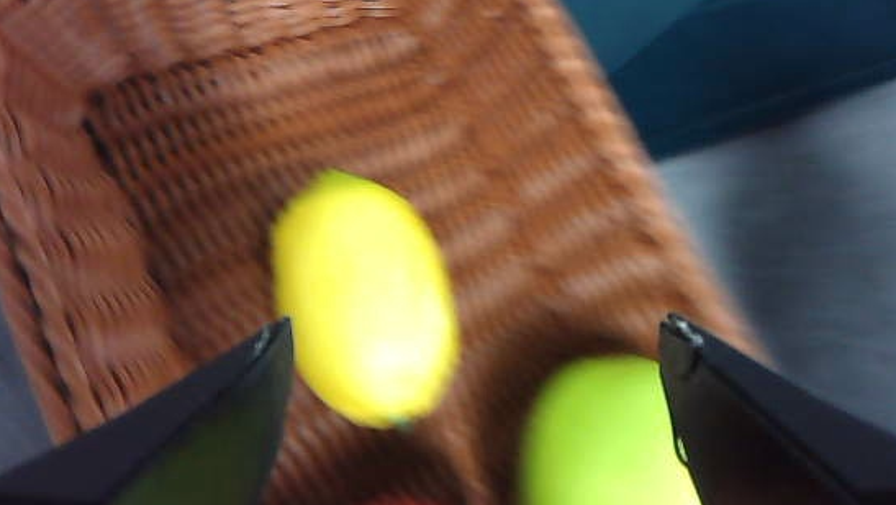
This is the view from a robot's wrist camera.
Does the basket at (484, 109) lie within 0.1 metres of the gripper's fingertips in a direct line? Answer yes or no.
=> No.
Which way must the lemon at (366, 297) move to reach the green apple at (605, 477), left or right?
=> Right.
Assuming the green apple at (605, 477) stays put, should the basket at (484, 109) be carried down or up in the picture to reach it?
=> Down.
